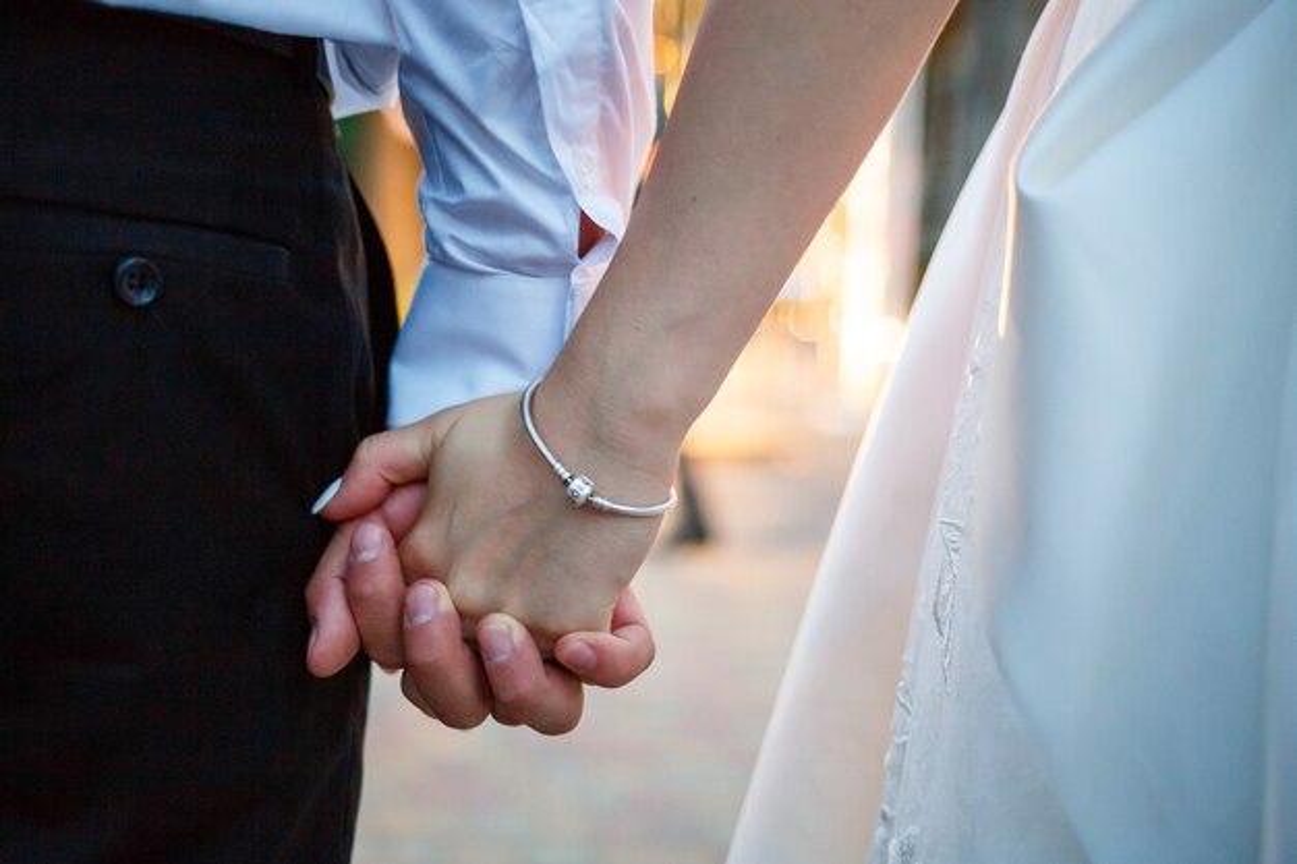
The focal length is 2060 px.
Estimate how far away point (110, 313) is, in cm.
69.9
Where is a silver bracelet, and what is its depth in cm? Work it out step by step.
Pixel: (583, 481)
Edge pixels: (523, 423), (659, 514)
Apparent span = sqrt((659 - 523)^2 + (514 - 423)^2) = 164 px
True span: about 6.0 cm
Depth = focal length * true span / apparent span = 2060 * 6.0 / 164 = 75.4 cm
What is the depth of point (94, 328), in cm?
69.7
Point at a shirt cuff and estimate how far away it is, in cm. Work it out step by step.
Pixel: (475, 338)
Edge pixels: (392, 382), (572, 286)
Apparent span = sqrt((572 - 392)^2 + (382 - 286)^2) = 204 px
True span: about 8.3 cm
Depth = focal length * true span / apparent span = 2060 * 8.3 / 204 = 83.8 cm
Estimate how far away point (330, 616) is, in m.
0.76
